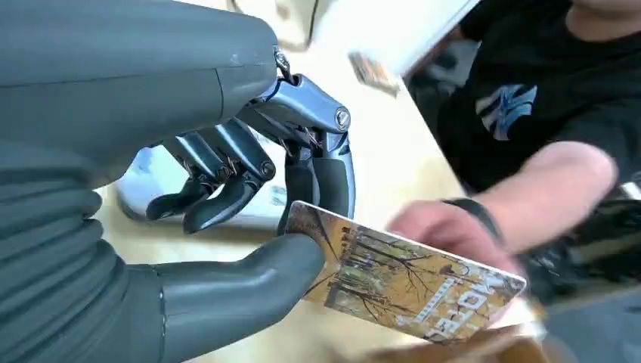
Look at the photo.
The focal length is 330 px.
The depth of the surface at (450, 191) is 49.7 cm.
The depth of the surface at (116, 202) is 23.8 cm.
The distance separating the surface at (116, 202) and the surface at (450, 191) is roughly 43.2 cm.
